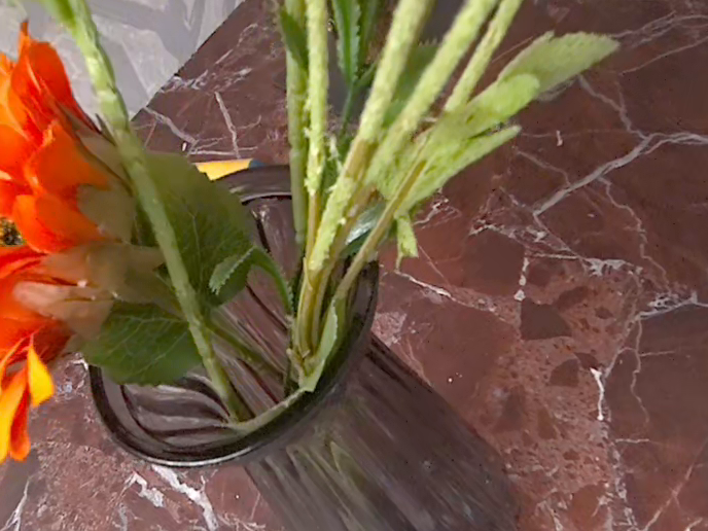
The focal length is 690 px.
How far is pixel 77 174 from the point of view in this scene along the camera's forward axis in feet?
0.490

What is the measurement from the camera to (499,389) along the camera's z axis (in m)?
0.393

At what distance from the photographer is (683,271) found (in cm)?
39.5

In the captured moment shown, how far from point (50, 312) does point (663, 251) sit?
1.138 feet

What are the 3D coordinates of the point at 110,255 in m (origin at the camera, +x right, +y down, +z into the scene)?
(-0.056, -0.002, 0.153)

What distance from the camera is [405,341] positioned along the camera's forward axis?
1.415 feet

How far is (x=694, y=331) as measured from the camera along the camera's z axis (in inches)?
14.77

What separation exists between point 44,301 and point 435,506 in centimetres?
17.4

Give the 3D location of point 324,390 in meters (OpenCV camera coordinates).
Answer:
(-0.009, 0.030, 0.179)

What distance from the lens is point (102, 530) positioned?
43.3cm

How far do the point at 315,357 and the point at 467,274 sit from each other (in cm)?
27.2

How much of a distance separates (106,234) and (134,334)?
2.6 centimetres

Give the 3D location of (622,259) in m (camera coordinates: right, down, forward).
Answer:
(0.145, -0.002, 0.410)

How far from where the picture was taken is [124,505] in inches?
17.24

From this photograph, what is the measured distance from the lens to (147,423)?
196 millimetres

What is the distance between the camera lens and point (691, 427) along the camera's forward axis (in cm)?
35.1

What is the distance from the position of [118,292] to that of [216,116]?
1.634 ft
